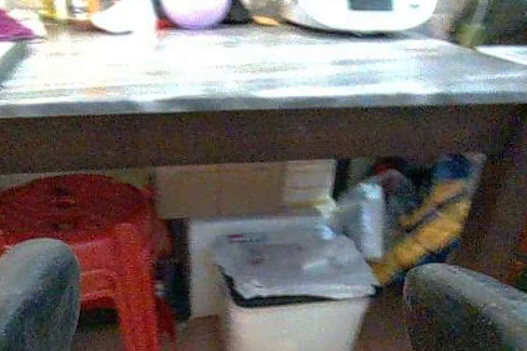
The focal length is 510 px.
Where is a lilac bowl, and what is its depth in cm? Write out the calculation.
Pixel: (194, 9)
Endpoints: (162, 9), (229, 9)
Size in pixels = 229 - 162 = 67 px
True size ~ 12.8 cm
Distance = focal length * true size / size in pixels = 510 * 12.8 / 67 = 97.4 cm
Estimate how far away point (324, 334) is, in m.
1.099
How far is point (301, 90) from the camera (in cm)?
57.9
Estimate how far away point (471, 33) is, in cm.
113.8
